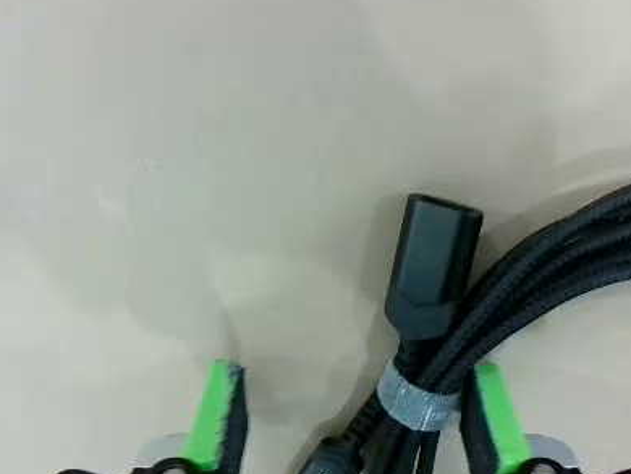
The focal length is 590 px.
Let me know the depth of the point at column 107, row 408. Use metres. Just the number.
0.167
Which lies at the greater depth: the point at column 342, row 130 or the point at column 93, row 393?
point at column 93, row 393
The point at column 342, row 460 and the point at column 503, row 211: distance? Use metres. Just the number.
0.081
